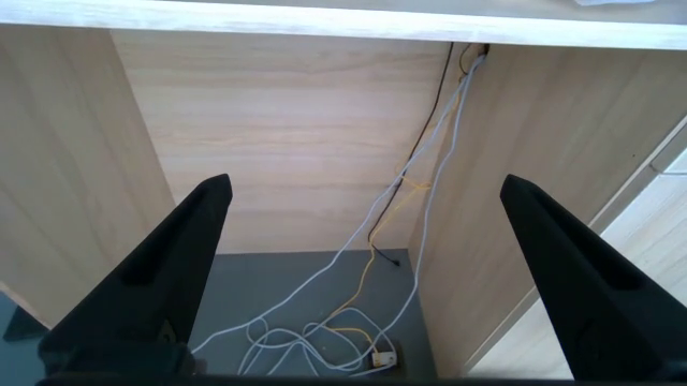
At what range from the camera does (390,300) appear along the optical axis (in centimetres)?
107.7

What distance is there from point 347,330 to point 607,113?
0.817m

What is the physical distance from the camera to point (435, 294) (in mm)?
967

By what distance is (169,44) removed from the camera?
665 millimetres

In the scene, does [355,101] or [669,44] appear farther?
[355,101]

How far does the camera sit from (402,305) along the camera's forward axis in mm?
1070

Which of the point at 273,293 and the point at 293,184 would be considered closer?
the point at 293,184

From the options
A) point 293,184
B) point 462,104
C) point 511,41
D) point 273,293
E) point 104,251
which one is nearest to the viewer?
point 511,41

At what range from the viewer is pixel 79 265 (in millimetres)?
566

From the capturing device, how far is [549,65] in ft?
1.718

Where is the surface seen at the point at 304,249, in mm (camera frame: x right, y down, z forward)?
(-124, 148, 1162)

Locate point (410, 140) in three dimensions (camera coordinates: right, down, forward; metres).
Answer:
(0.170, -0.158, 0.878)

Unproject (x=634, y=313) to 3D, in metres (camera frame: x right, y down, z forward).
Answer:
(0.062, 0.023, 0.075)

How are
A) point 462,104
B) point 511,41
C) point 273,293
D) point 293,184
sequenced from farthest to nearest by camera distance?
point 273,293
point 293,184
point 462,104
point 511,41

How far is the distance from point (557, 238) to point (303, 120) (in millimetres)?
762

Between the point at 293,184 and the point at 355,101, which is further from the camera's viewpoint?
the point at 293,184

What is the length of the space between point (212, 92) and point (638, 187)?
0.734m

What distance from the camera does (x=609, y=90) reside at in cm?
43.0

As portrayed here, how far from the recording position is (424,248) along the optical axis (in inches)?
40.88

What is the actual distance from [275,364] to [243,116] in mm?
651

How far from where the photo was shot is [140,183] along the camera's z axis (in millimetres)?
748

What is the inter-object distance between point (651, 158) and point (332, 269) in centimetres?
86.1

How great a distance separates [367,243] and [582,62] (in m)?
0.797
